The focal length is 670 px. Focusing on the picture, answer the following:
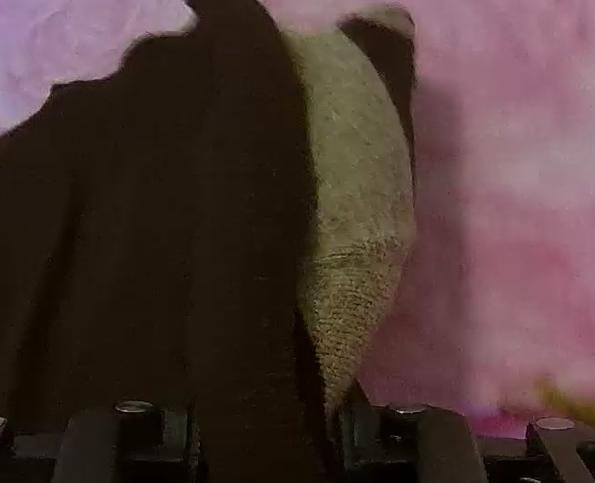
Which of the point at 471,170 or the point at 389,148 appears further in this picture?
the point at 471,170

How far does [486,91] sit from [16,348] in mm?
195

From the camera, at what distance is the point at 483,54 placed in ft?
0.822

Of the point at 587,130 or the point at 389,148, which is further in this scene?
the point at 587,130

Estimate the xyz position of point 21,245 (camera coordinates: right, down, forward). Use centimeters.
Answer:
(-11.1, 0.2, 25.8)

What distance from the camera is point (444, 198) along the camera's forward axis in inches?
8.89

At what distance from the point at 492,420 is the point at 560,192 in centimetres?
7.7

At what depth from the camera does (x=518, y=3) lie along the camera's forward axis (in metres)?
0.256

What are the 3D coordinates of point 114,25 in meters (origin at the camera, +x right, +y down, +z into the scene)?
(-0.109, -0.128, 0.379)

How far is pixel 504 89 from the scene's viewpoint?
0.238 m

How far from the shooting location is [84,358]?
0.219m

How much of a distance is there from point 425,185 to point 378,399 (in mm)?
77

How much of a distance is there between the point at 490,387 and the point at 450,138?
93mm

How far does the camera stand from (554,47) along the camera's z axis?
0.238 meters

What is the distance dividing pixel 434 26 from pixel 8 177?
20.0 cm

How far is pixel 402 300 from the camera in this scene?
0.699ft

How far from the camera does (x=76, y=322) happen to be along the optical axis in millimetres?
229

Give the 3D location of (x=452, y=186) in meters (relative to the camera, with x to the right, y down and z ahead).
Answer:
(0.053, -0.018, 0.227)

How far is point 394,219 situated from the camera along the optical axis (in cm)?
16.1

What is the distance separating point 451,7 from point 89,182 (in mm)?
168
